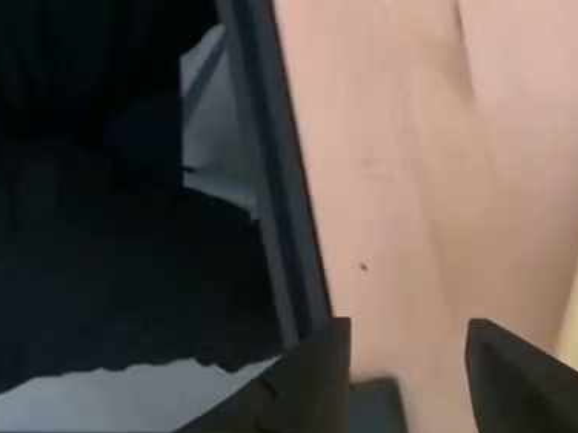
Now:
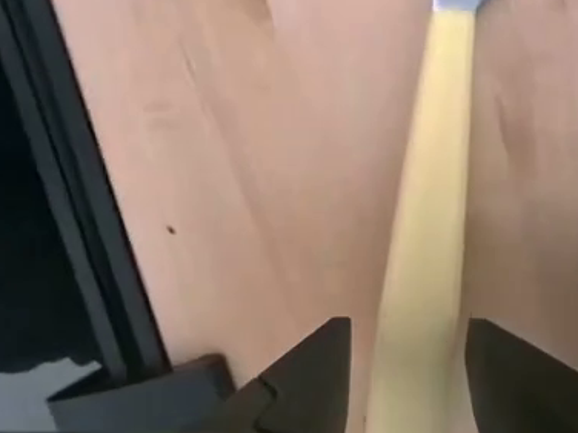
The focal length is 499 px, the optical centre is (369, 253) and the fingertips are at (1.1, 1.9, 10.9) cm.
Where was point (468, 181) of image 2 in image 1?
out of view
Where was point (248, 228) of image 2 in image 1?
[431, 266]
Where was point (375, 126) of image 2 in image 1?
[562, 193]
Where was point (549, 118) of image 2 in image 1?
out of view
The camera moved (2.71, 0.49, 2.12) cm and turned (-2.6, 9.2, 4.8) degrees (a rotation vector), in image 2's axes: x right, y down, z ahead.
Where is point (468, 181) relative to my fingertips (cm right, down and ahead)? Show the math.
Same point in image 1: out of view, so can't triangulate
Depth: about 11.8 cm
Right of the camera = (x - centre x) * depth / focal length = (468 - 369) * 11.8 / 499 = 2.3 cm
Down from the camera = (y - centre y) * depth / focal length = (181 - 253) * 11.8 / 499 = -1.7 cm
From the fingertips = (right, down, depth) - fingertips = (2.3, -1.7, 11.8) - (1.1, 1.9, 10.9) = (1.2, -3.6, 0.9) cm
Between the fingers? no
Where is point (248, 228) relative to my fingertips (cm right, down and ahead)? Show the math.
Same point in image 1: (431, 266)
Lens distortion: small
With the camera's turn undone = (431, 266) rotated by (2.6, -9.2, -4.8) degrees = (351, 241)
Shift in x = 351 - 248 = 103 px
Pixels from centre = 351 - 369 = -18 px
Depth = (focal length * move right - pixels from centre * move ahead) / shift = (499 * 2.71 - (-18) * 2.12) / 103 = (1352.29 - (-38.16)) / 103 = 1390.45 / 103 = 13.5 cm
Right of the camera = (x - centre x) * depth / focal length = (248 - 369) * 13.5 / 499 = -3.3 cm
Down from the camera = (y - centre y) * depth / focal length = (228 - 253) * 13.5 / 499 = -0.7 cm
From the fingertips = (right, down, depth) - fingertips = (-3.3, -0.7, 13.5) - (1.1, 1.9, 10.9) = (-4.4, -2.6, 2.6) cm
Between the fingers? no
